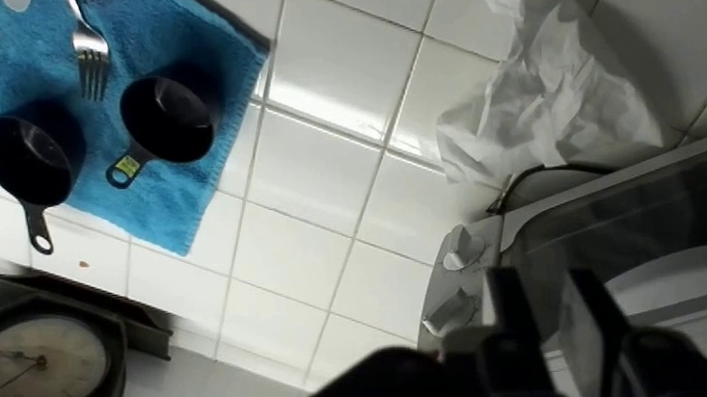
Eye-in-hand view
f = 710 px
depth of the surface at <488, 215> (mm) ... 627
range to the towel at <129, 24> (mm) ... 599
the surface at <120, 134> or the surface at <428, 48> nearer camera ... surface at <428, 48>
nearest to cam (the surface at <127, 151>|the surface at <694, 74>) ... surface at <694, 74>
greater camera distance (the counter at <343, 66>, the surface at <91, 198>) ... surface at <91, 198>
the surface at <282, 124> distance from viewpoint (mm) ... 630
